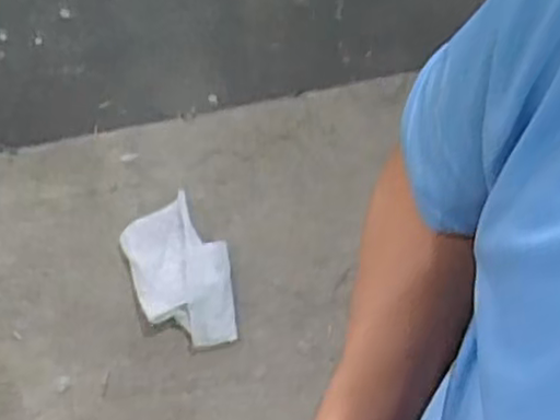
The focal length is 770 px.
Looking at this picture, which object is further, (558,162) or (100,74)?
(100,74)

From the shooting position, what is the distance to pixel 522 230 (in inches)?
11.94

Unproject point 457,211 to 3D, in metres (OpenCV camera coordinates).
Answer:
(0.097, 0.001, 0.424)

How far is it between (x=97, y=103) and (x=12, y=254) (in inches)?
14.05

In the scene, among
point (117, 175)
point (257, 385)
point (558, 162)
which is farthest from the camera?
point (117, 175)

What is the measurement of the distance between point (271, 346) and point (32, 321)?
45.4 cm

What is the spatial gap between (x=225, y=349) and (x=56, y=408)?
1.037 feet

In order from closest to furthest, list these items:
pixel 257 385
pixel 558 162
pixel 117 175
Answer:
pixel 558 162 < pixel 257 385 < pixel 117 175

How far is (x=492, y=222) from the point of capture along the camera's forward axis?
13.00 inches

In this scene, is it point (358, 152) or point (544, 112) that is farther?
point (358, 152)

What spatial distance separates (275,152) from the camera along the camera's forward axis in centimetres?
162.0

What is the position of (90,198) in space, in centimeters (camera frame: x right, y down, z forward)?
(-38.6, -2.3, 156.1)

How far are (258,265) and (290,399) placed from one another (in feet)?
0.86

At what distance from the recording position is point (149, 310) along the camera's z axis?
4.696ft

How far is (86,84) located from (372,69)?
2.202 ft

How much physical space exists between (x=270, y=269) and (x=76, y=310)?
1.239ft

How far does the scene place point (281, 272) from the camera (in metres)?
1.46

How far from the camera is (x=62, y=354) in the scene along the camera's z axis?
4.623 feet

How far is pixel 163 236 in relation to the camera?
1485 millimetres

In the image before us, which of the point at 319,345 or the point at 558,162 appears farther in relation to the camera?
the point at 319,345

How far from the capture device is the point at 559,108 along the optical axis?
0.913 ft

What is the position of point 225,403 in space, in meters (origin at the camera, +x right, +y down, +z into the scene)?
(-0.097, 0.347, 1.384)

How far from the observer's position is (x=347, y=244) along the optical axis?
149.2 cm
